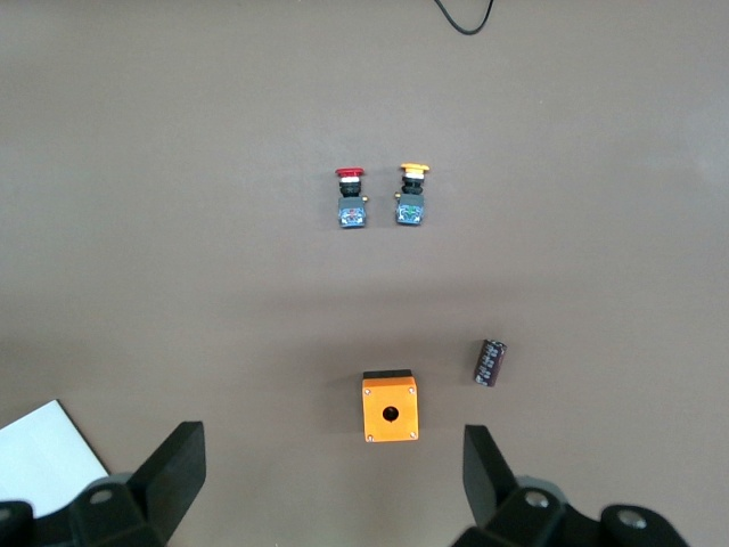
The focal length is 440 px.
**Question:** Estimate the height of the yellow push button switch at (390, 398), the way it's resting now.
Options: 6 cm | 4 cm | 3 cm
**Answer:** 6 cm

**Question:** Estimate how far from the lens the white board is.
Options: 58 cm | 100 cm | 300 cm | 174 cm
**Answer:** 58 cm

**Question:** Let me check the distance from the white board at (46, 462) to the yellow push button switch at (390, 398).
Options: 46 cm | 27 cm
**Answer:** 46 cm

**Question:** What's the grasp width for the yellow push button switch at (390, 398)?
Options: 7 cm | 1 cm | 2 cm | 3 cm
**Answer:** 7 cm

